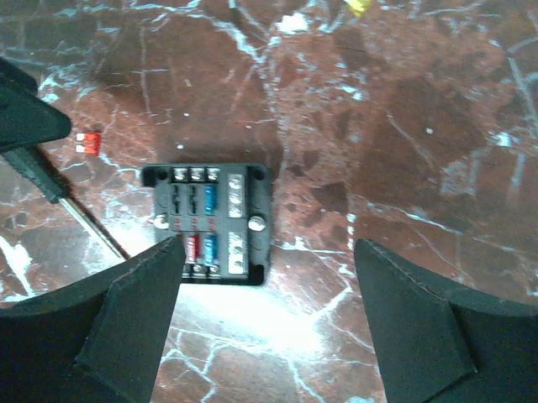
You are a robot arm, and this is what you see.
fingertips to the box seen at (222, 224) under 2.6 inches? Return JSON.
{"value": false}
